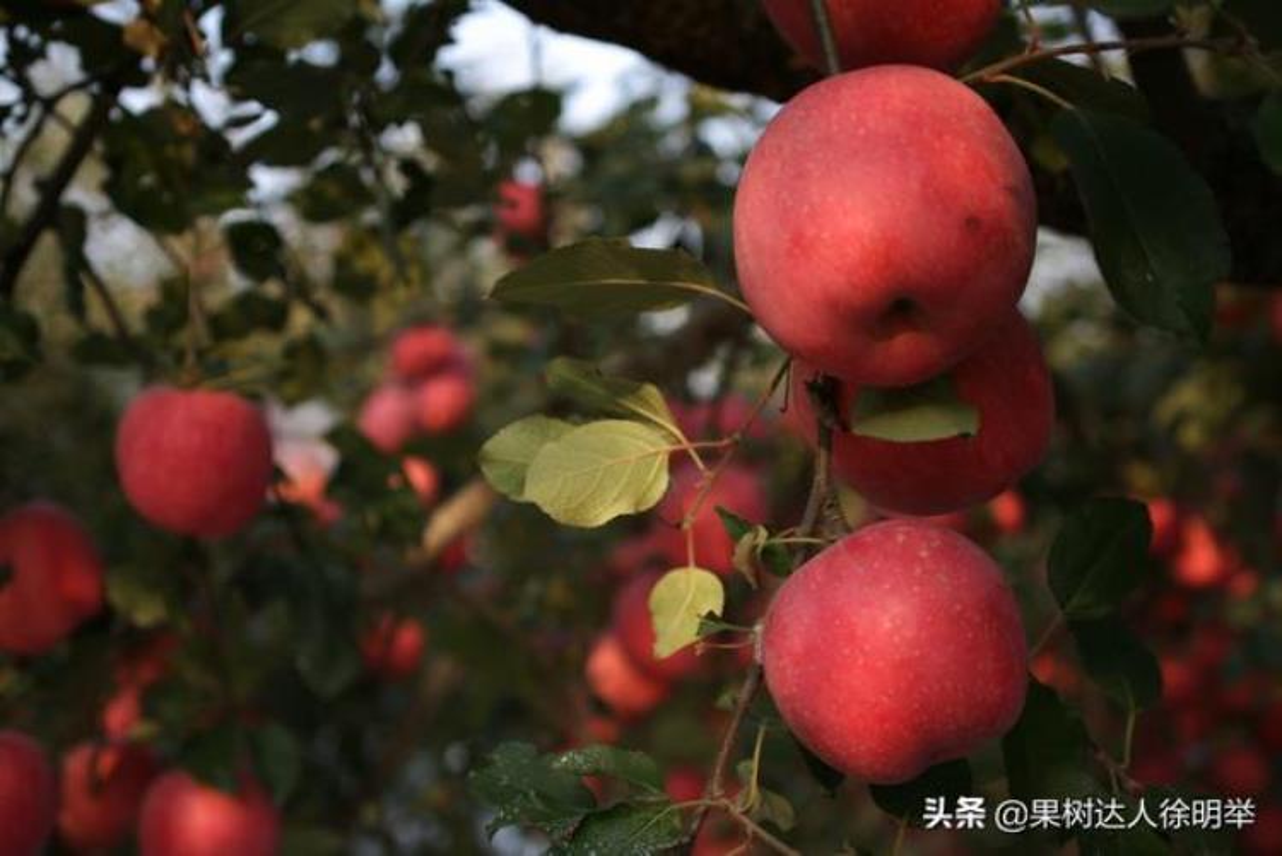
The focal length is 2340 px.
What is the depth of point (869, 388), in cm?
64.5
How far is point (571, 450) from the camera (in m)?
0.670
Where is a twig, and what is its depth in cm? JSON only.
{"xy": [1099, 48], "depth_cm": 64.3}
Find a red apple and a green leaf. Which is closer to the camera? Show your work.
Red apple: at (886, 226), depth: about 60.2 cm
Green leaf: at (605, 279), depth: about 66.4 cm
Compare the depths: 60.2 < 66.4
Closer to the camera: red apple
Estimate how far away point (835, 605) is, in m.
0.632
